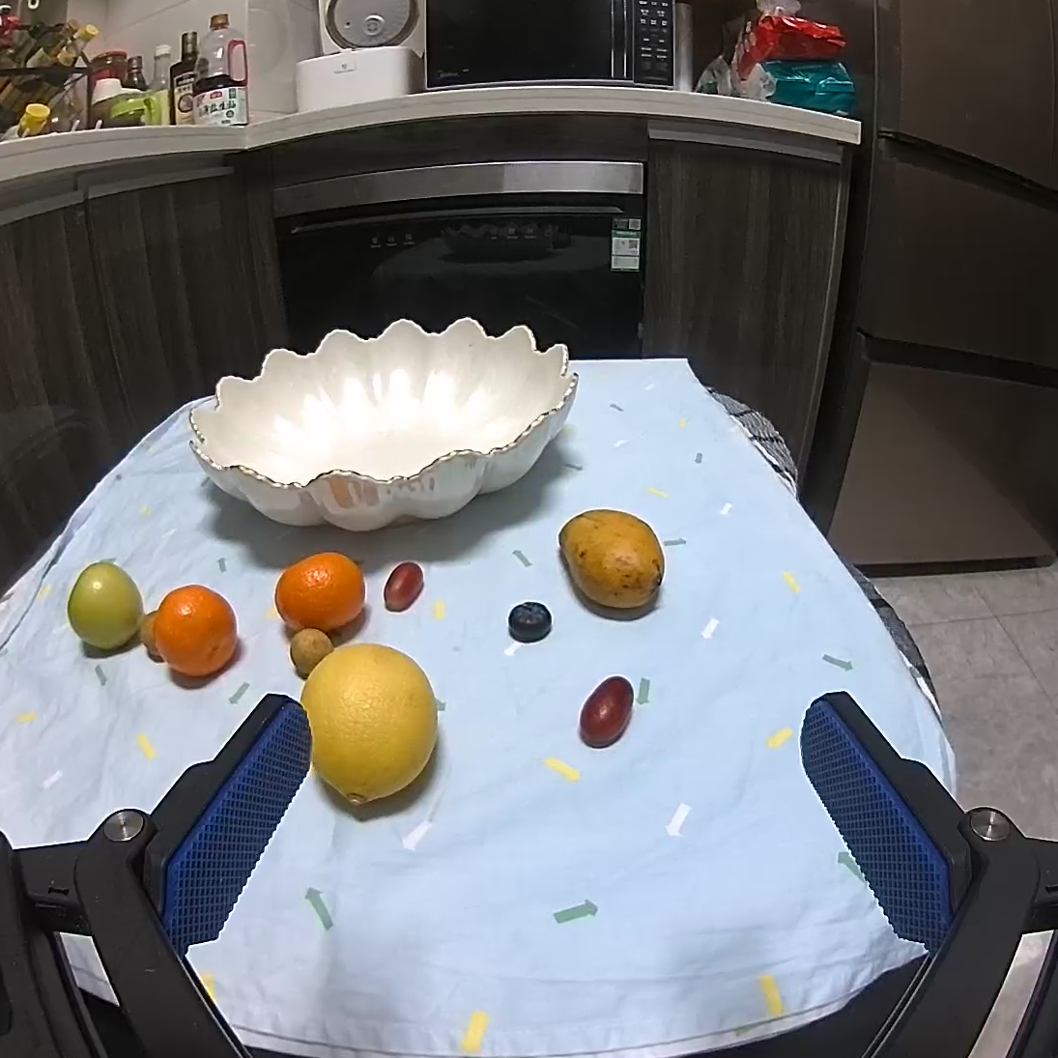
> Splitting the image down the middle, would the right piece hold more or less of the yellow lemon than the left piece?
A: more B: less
B: less
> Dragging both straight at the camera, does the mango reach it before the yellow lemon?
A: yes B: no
B: no
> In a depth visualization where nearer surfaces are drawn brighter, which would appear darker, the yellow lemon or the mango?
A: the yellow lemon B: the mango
B: the mango
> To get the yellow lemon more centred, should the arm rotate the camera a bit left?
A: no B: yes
B: yes
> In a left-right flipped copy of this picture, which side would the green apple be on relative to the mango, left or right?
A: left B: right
B: right
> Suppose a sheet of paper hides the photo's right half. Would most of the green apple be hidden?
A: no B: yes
A: no
